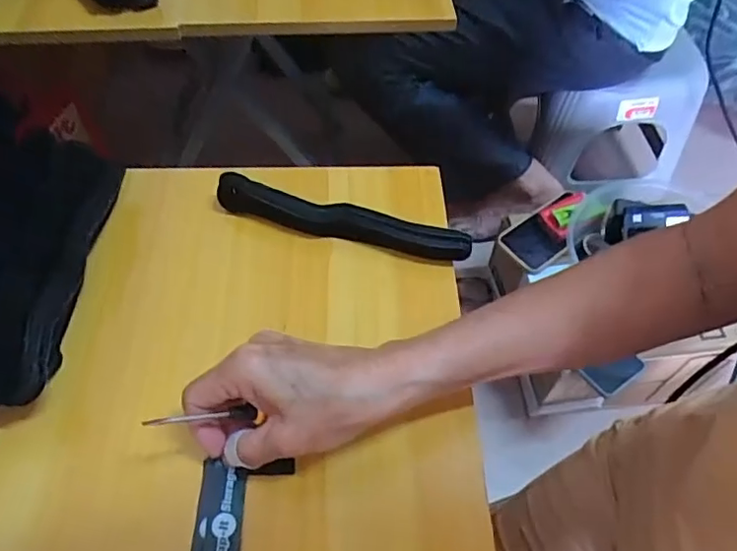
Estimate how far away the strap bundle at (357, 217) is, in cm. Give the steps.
Endpoints: (216, 188), (469, 255)
Physical size ≈ 20.0 cm
Size in pixels = √((469 − 216)² + (255 − 188)²) = 262 px
Focal length ≈ 560 px
Depth = focal length × physical size ÷ size in pixels = 560 × 20.0 ÷ 262 = 42.7 cm
